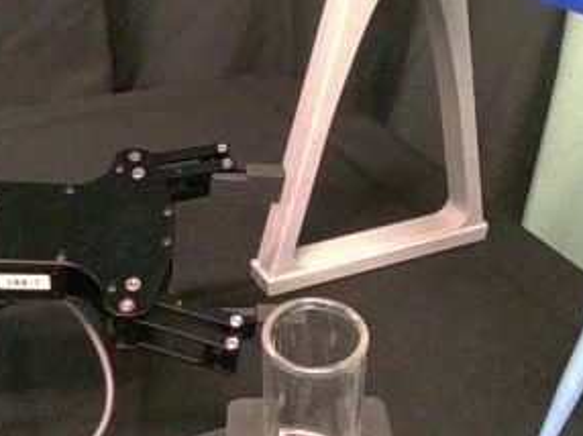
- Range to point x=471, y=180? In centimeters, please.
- 53.3 centimetres
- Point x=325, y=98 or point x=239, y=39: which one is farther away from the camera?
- Point x=239, y=39
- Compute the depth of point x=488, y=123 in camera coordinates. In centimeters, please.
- 91.1 centimetres
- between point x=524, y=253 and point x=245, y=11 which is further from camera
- Point x=245, y=11
